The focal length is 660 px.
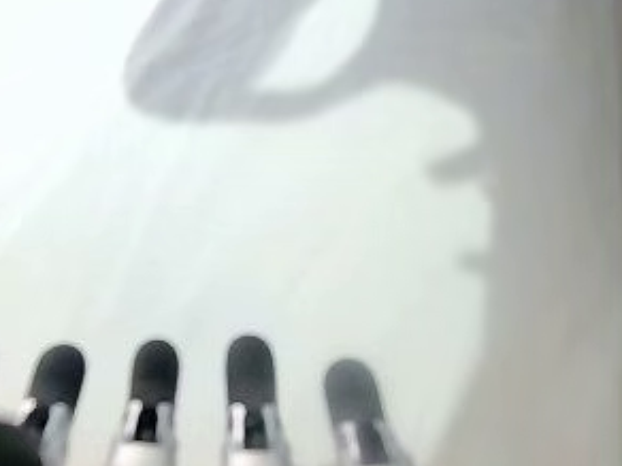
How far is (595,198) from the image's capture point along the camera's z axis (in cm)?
28.6

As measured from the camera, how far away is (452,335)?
264 millimetres

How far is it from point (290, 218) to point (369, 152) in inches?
1.66

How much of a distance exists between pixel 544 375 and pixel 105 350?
0.183 metres

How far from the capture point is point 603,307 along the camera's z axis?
27.4cm

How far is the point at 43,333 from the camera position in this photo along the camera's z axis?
31.8cm

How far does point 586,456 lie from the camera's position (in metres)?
0.263

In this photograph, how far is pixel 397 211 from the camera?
0.927ft

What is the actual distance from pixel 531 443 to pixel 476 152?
0.365 ft

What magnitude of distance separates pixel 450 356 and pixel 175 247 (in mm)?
133

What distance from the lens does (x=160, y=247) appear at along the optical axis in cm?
32.0

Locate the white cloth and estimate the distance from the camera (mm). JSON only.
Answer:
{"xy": [184, 69], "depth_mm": 358}

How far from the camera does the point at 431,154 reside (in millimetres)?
290

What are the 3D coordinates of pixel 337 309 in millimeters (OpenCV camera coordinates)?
(10, 30, 272)

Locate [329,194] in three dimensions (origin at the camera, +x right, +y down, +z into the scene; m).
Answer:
(0.006, -0.016, 0.288)
